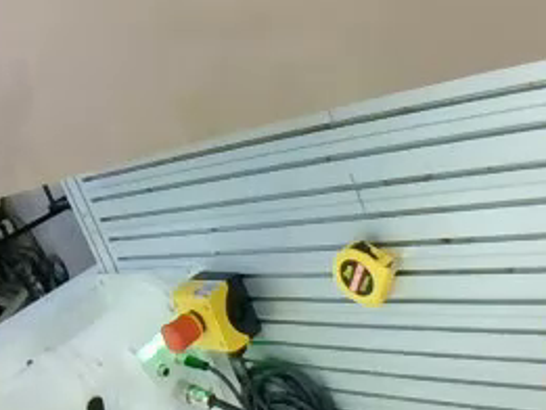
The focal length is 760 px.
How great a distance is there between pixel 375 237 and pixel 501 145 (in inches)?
6.86

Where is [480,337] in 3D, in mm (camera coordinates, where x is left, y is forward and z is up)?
(-189, 671, -120)

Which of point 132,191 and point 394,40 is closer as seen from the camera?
point 394,40

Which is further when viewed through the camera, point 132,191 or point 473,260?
point 132,191

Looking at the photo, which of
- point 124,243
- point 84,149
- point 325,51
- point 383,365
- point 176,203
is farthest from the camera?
point 124,243

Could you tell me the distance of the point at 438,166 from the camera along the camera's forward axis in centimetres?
62.0

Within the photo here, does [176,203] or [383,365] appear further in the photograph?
[176,203]

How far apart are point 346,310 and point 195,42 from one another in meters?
0.353

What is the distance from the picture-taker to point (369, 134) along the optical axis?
0.654 metres

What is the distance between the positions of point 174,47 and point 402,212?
0.827 ft

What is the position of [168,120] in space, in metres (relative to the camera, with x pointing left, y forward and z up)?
(0.083, 0.599, 0.068)

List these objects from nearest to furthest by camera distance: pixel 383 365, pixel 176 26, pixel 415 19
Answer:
1. pixel 415 19
2. pixel 176 26
3. pixel 383 365

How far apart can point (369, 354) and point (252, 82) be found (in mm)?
377

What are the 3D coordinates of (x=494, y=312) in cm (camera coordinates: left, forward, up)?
(-19.5, 64.6, -9.4)

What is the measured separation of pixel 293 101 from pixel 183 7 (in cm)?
11.0

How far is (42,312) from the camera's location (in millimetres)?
2120

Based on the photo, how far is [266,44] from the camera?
19.46 inches

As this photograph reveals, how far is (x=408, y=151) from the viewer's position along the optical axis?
0.634 meters

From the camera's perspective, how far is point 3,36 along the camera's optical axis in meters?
0.712

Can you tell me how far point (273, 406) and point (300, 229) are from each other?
263 millimetres

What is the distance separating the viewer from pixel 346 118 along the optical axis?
2.174 feet

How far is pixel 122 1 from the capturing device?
57.1cm

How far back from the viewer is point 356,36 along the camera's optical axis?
0.445 meters
